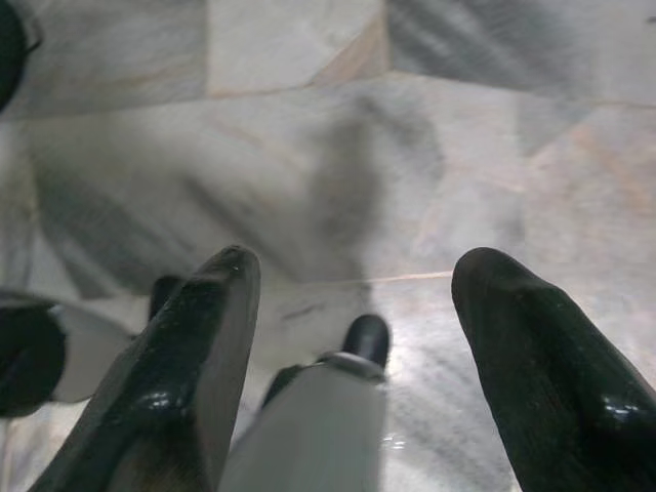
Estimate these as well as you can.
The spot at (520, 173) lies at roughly 63 centimeters from the camera.
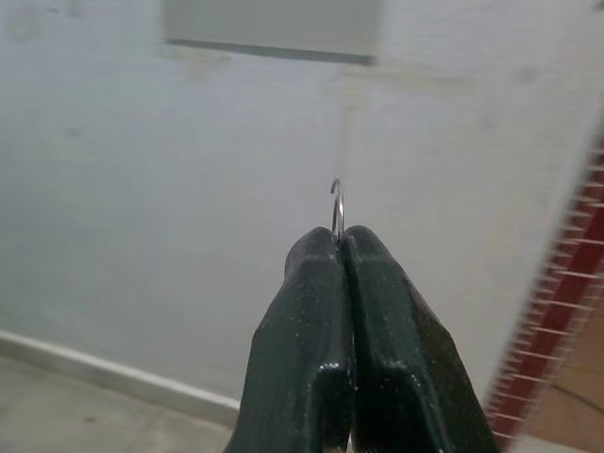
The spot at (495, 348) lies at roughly 63 centimeters from the camera.
